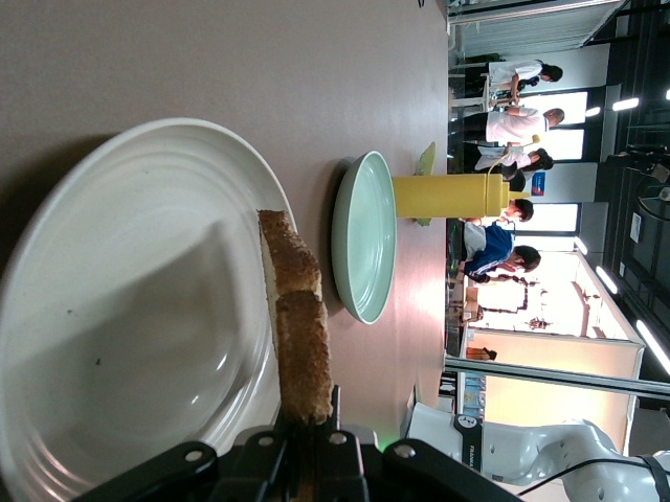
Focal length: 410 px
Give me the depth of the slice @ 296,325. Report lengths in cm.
13.1 cm.
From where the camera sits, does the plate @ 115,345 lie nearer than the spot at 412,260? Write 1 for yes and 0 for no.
1
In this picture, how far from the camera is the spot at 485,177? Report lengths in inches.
22.9 in.
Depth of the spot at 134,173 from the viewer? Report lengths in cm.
17.7 cm.
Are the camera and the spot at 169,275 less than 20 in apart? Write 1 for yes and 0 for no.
1
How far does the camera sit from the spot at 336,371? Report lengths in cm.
45.2 cm.
